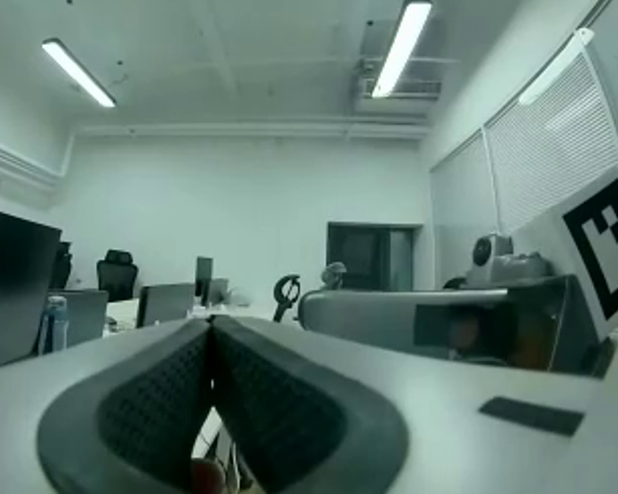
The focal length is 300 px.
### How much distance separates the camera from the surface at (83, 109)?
3.39 m.

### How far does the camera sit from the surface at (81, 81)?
2.16 m.

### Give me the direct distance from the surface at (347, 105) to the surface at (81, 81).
3.26 m.

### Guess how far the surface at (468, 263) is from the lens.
2.97 m.

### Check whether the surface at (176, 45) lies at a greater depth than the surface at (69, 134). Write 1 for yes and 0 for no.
0

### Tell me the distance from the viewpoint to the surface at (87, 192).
3.47 m.

